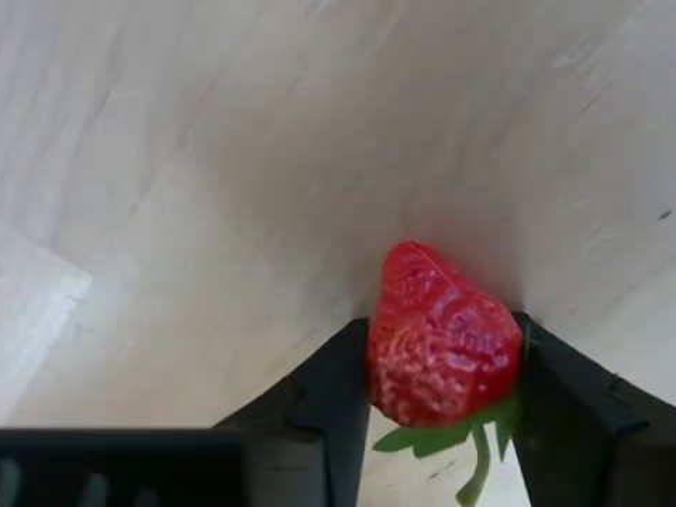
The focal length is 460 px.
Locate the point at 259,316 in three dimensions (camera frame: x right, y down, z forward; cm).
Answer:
(-1.7, 1.4, 10.2)

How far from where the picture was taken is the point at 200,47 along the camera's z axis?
7.4 centimetres

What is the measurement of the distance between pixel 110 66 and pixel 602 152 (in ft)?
0.273

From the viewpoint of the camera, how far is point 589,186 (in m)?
0.077

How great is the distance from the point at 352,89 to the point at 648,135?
50 mm

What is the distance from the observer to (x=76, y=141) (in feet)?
0.280

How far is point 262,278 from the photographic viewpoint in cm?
9.6

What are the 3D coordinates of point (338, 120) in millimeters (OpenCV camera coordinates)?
(0, -22, 77)

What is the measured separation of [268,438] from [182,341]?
7.1cm

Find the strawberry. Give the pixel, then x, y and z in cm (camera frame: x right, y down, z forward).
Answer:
(440,338), at (1.8, 1.5, 7.7)

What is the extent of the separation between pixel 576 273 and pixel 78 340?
11.2 centimetres

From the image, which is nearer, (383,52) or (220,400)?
(383,52)

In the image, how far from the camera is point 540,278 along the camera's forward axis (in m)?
0.088

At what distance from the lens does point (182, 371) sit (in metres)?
0.113

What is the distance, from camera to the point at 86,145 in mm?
86

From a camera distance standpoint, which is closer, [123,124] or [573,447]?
[573,447]

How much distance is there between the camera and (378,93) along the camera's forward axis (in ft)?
0.244

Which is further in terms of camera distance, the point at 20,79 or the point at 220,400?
the point at 220,400
